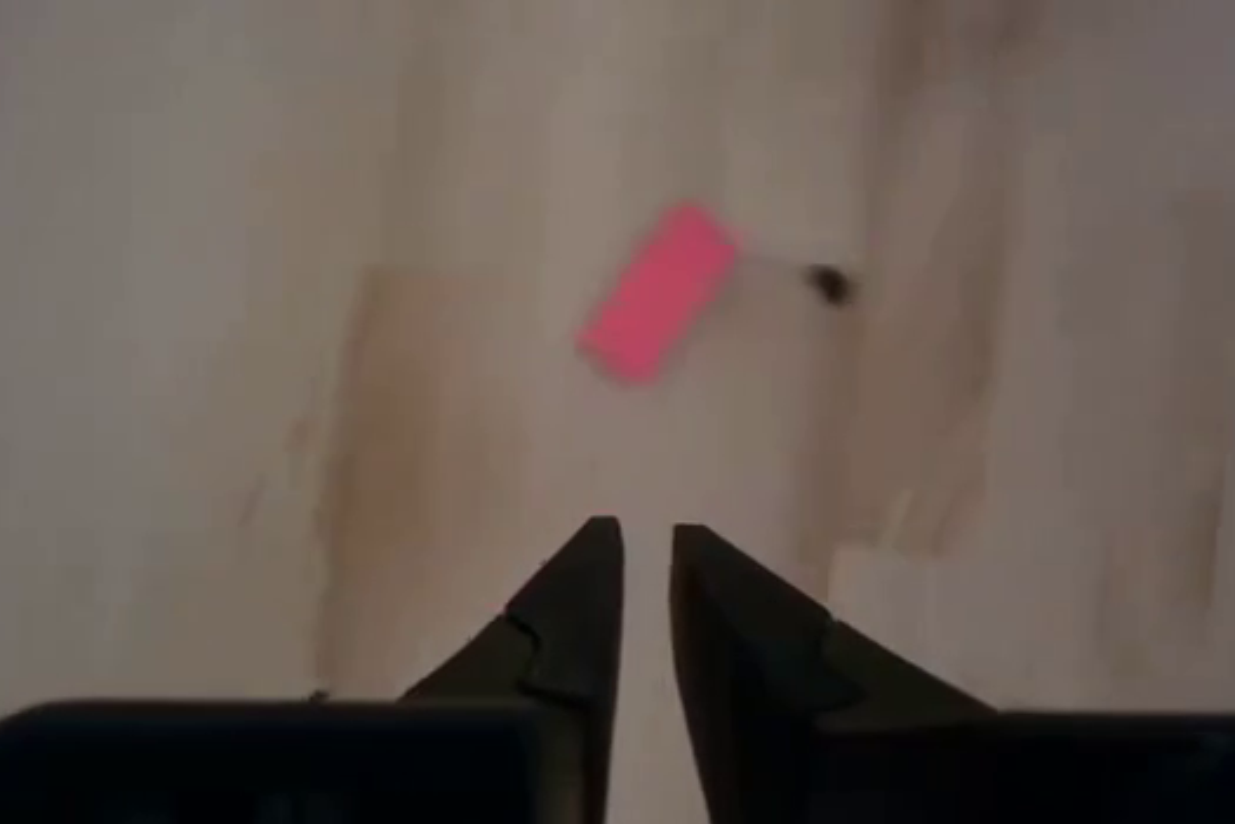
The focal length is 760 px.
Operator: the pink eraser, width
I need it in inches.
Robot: The pink eraser has a width of 0.9 inches.
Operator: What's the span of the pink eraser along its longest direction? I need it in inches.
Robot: The span of the pink eraser along its longest direction is 2.1 inches.
